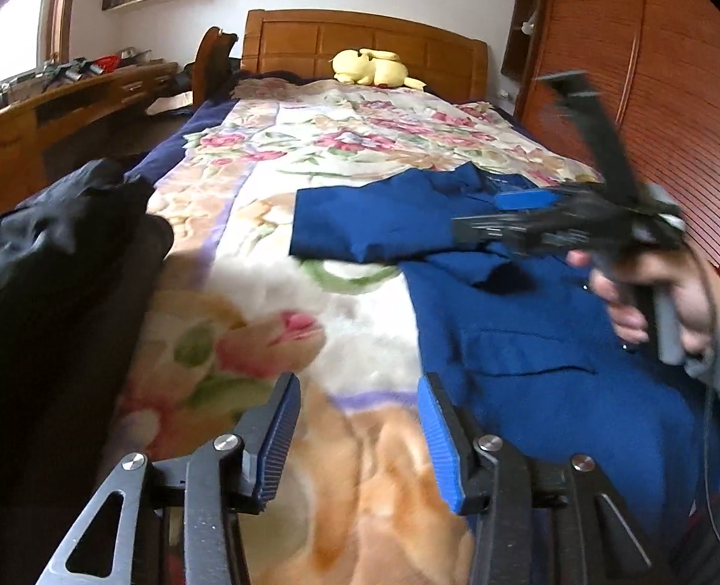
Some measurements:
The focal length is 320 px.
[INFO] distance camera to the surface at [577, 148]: 111.1 cm
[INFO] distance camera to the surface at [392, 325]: 26.2 cm
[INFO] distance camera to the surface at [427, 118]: 115.5 cm
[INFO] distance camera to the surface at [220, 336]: 22.8 cm
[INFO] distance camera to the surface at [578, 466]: 6.2 cm
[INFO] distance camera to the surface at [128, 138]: 93.0 cm
